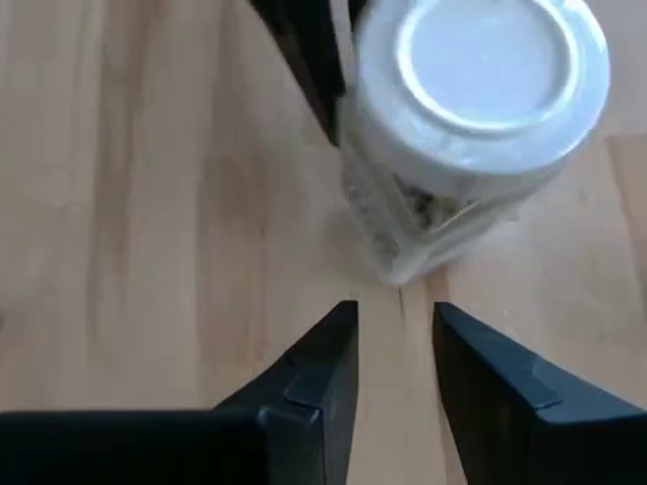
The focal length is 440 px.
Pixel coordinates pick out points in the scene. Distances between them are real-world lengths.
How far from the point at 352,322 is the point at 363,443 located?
3.54 inches

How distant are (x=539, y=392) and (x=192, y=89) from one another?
0.19 m

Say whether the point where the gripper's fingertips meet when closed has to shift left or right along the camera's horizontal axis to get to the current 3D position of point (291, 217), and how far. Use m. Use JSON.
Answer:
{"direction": "left", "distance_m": 0.032}

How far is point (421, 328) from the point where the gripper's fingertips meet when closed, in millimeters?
65

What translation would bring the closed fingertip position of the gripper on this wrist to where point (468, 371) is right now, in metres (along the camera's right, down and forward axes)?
(0.008, 0.004, -0.030)

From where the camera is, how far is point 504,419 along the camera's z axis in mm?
64

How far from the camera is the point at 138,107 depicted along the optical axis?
0.20 m

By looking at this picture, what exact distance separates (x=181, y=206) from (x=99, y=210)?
0.03m

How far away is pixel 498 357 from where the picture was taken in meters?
0.07

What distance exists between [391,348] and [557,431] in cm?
11.9

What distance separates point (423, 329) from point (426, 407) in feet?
0.10

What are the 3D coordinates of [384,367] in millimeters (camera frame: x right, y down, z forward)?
(24, 48, 165)

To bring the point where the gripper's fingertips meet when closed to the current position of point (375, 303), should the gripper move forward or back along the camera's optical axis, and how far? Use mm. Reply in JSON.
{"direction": "forward", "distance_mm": 64}

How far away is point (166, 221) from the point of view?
0.19 meters

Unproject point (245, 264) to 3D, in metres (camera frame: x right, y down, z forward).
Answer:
(-0.031, 0.009, 0.179)

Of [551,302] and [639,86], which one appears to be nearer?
[551,302]

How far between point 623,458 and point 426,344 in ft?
0.42

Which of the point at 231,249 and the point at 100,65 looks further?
the point at 100,65

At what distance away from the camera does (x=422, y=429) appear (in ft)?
0.52

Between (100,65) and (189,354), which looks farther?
(100,65)

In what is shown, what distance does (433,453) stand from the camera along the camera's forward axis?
157mm

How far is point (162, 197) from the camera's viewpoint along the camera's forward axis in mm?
189

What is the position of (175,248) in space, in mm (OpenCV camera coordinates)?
(-60, 3, 183)

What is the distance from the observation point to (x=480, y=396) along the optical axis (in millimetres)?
73

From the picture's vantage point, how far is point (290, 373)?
0.07 meters
